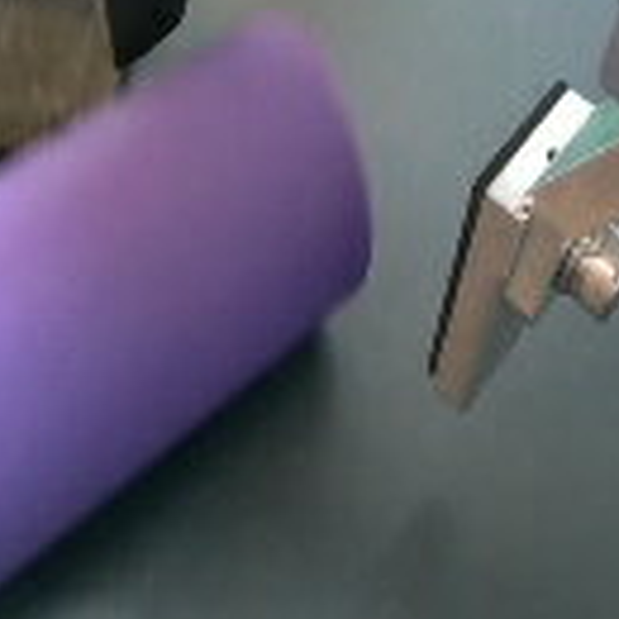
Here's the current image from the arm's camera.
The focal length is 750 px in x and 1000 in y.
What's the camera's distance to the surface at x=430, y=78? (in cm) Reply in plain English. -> The distance from the camera to the surface at x=430, y=78 is 21.2 centimeters.
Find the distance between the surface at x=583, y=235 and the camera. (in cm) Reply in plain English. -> The distance between the lens and the surface at x=583, y=235 is 10.7 centimeters.
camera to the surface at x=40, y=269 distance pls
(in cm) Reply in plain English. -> The surface at x=40, y=269 is at a depth of 11.5 centimeters.
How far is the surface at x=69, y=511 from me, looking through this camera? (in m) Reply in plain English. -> Looking through the camera, the surface at x=69, y=511 is about 0.124 meters away.
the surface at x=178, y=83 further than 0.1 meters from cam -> yes
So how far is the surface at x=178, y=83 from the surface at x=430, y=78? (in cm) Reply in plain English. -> Taking depth into account, the surface at x=178, y=83 and the surface at x=430, y=78 are 9.8 centimeters apart.
